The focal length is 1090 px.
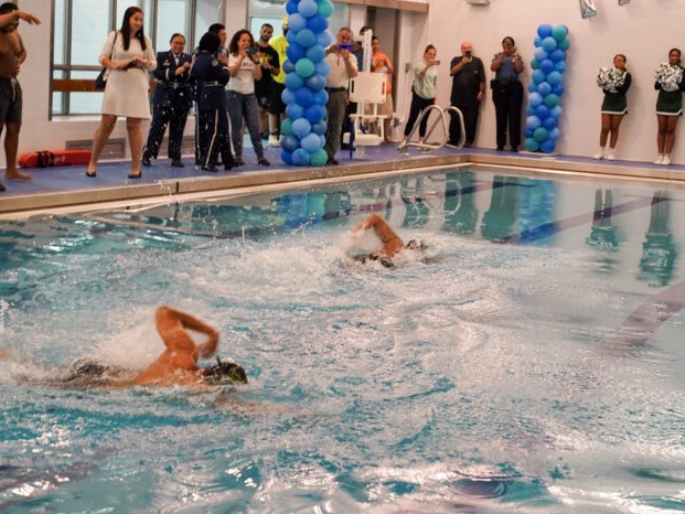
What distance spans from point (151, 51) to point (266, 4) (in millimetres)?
9046

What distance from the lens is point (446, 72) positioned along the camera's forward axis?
20402 millimetres

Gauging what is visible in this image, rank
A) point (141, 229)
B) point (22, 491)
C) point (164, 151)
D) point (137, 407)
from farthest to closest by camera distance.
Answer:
point (164, 151) > point (141, 229) > point (137, 407) > point (22, 491)

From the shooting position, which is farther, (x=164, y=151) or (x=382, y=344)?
(x=164, y=151)

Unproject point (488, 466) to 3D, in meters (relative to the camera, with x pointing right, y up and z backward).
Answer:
(0.55, -0.79, -4.11)

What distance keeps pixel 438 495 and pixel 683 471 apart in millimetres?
1037

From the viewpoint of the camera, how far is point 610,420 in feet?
15.4

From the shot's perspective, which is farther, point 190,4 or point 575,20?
point 575,20

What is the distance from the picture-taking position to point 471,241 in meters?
9.38

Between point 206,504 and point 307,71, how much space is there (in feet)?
33.8

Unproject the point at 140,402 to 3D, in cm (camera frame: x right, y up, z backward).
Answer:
(-84, -60, -451)

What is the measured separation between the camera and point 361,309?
651 cm

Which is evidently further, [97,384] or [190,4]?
[190,4]

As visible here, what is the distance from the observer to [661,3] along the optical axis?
18.2 meters

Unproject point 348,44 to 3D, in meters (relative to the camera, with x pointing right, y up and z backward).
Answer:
(0.07, 2.82, -14.37)

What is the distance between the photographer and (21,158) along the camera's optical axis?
12.0m

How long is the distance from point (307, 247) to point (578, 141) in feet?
39.2

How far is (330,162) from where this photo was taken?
47.2 feet

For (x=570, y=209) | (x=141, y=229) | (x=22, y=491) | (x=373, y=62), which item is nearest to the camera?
(x=22, y=491)

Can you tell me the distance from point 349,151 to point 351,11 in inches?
129

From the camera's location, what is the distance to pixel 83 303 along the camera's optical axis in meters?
6.28

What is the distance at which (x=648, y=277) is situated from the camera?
820 centimetres

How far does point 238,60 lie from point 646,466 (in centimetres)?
952
